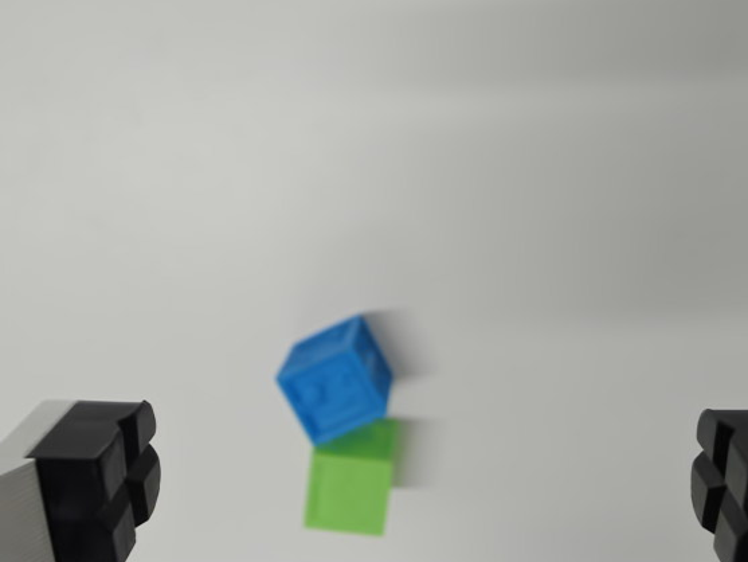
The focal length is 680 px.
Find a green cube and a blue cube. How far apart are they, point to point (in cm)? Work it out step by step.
Green cube: pixel (353, 467), depth ≈ 44.0 cm
Blue cube: pixel (336, 373), depth ≈ 42.8 cm
Gap across the image ≈ 6.4 cm
Depth gap = 44.0 - 42.8 = 1.2 cm
Total distance = sqrt(gap across the image^2 + depth gap^2) = sqrt(6.4^2 + 1.2^2) = 6.5 cm
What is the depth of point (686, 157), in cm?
44.2
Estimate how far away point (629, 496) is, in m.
0.503
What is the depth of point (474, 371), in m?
0.480
